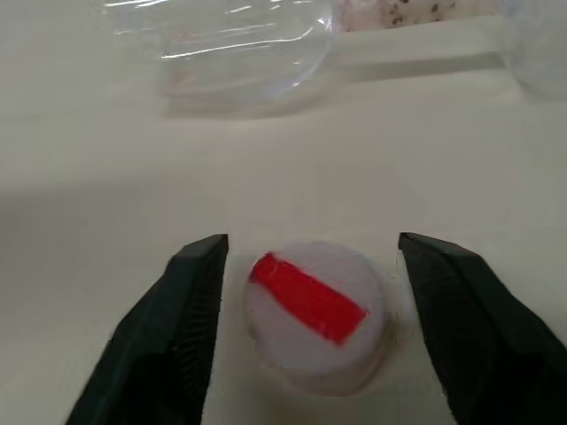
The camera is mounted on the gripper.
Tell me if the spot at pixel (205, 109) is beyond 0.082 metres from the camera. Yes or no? yes
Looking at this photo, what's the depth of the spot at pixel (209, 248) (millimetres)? 84 millimetres
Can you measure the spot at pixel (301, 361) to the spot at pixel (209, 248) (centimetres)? 3.5 centimetres
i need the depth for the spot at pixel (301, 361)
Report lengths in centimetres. 8.3 centimetres
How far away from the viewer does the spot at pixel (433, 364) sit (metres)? 0.076 metres
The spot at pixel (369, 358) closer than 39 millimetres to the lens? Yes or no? no
